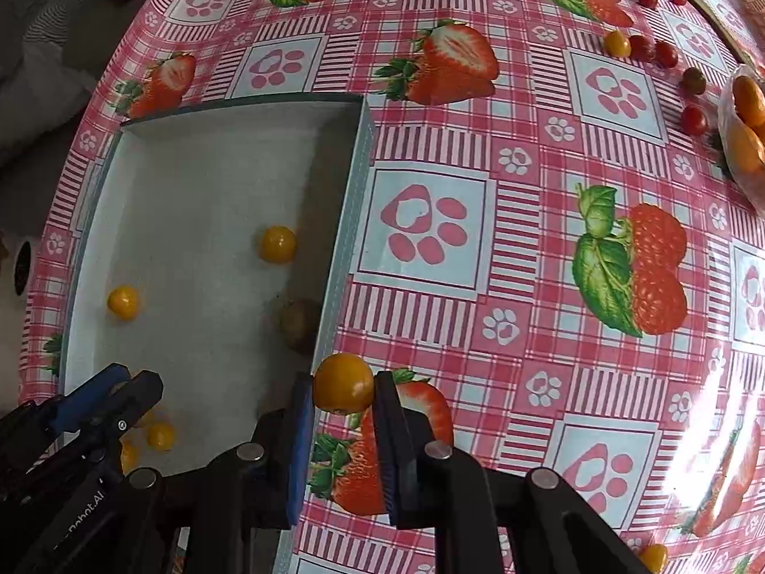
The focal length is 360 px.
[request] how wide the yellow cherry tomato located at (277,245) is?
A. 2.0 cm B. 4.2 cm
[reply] A.
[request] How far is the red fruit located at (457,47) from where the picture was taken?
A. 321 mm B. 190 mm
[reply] B.
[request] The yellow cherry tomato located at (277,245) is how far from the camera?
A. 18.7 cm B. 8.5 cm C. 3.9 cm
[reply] A.
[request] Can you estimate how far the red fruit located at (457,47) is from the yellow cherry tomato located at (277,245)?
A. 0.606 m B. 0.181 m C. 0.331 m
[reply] B.
